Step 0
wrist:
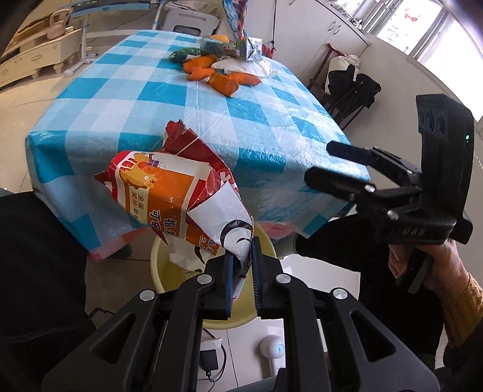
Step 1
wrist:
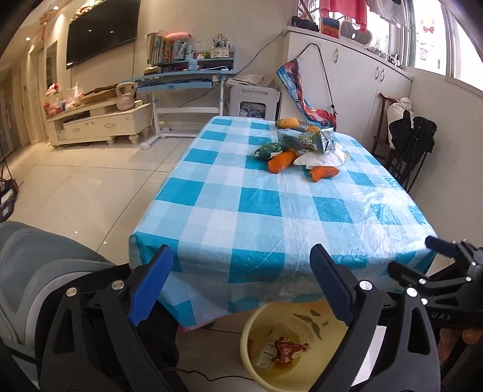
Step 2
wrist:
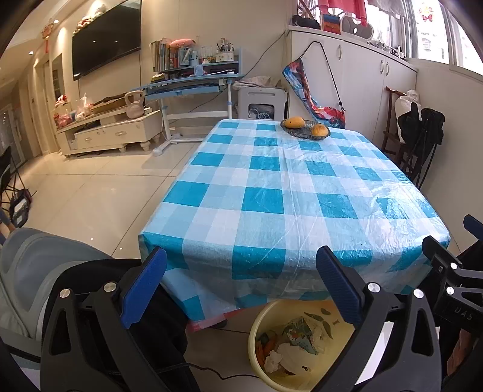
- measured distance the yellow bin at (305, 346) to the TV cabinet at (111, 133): 193 centimetres
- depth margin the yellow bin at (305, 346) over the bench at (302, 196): 6 centimetres
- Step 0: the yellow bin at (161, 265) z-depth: 25 centimetres
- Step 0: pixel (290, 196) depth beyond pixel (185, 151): 14 centimetres
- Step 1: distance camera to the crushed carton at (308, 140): 30 centimetres
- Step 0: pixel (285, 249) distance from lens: 53 centimetres
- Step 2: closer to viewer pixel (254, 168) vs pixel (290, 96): pixel (254, 168)
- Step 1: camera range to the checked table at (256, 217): 22 centimetres
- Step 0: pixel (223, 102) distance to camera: 21 centimetres
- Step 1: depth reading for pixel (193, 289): 22 centimetres
